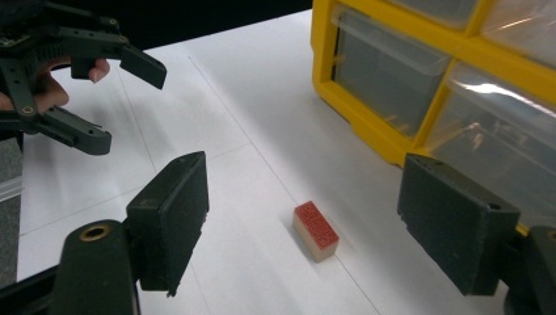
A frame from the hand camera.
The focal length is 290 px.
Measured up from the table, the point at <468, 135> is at 6.2 cm.
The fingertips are 11.3 cm off the table.
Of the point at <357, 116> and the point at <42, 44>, the point at <357, 116> is lower.
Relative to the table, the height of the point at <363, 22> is 10.2 cm.
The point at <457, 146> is 4.9 cm above the table.
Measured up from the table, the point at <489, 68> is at 11.4 cm.
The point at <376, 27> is 10.4 cm above the table.
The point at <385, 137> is 2.5 cm above the table.
